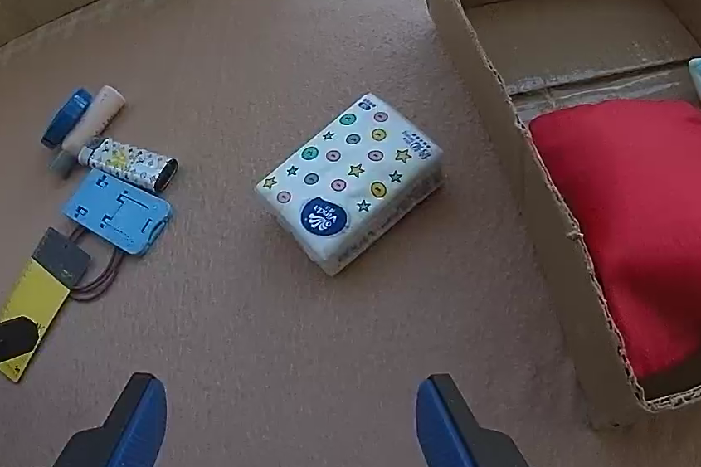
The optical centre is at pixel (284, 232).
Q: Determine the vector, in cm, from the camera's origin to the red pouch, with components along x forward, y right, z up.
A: (13.0, 13.1, 0.1)
